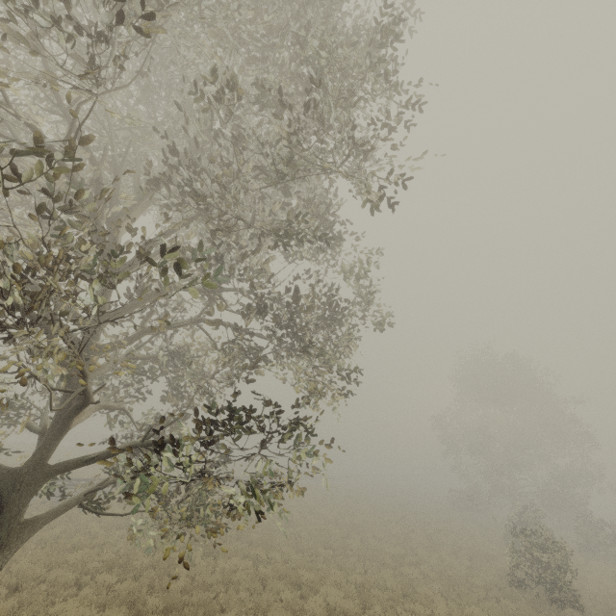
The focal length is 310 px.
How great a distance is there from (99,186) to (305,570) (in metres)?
15.4

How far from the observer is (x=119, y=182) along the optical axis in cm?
842

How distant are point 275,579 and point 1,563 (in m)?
8.48

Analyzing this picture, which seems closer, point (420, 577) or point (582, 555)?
point (420, 577)

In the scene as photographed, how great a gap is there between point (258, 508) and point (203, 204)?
5.44 meters

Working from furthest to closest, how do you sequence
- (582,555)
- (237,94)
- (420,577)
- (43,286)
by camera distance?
(582,555)
(420,577)
(237,94)
(43,286)

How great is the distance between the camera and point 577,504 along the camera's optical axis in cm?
2858

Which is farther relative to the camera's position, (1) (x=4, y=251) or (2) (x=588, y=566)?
(2) (x=588, y=566)

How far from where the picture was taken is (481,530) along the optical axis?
26109mm

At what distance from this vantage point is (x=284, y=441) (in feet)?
20.6

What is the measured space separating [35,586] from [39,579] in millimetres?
272

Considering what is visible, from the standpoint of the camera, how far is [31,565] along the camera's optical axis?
9.33m

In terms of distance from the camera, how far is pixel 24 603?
328 inches

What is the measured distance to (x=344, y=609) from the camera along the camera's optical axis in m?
10.2

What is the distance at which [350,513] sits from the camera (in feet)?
82.1

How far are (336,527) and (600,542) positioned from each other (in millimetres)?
21353

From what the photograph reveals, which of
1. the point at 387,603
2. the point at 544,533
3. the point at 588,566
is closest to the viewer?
the point at 387,603

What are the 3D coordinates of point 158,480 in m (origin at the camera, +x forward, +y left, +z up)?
(4.85, 2.36, -2.72)

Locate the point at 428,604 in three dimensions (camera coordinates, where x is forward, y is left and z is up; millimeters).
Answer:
(11219, -4400, -10816)

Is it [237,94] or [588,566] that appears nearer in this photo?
[237,94]

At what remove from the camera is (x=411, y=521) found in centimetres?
2505
